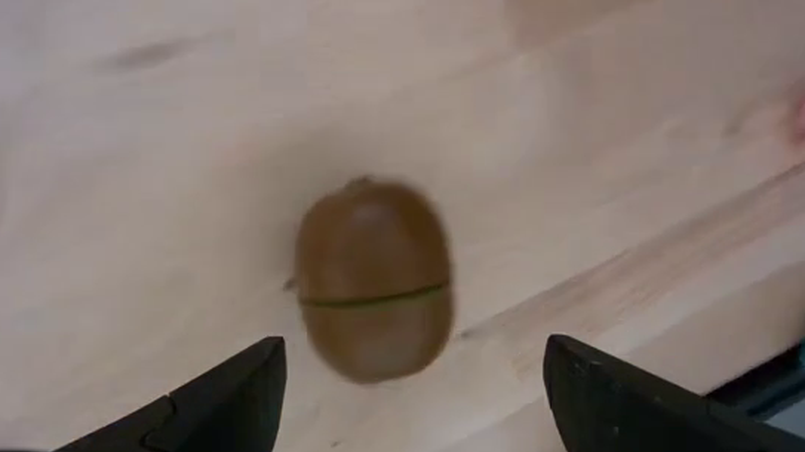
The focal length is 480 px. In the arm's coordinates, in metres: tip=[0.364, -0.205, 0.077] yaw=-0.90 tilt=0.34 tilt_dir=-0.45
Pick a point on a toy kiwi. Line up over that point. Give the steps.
Toy kiwi: pixel (372, 298)
Where the gripper would land: (364, 318)
Gap right in the picture ≈ 0.003 m
Gap up in the picture ≈ 0.005 m
Picture right, in the arm's axes = (cos(yaw), sin(yaw)) = (cos(-0.90), sin(-0.90)) = (0.622, -0.783)
Picture up, in the arm's axes = (-sin(yaw), cos(yaw)) = (0.783, 0.622)
Move = gap right × picture right + gap up × picture up = 0.003 × (0.622, -0.783) + 0.005 × (0.783, 0.622) = (0.006, 0.001) m
Target = tip + move = (0.364, -0.205) + (0.006, 0.001) = (0.370, -0.204) m
Distance to move = √(0.006² + 0.001²) = 0.006 m
Lined up already (within 0.02 m)? 0.006 < 0.02, so yes
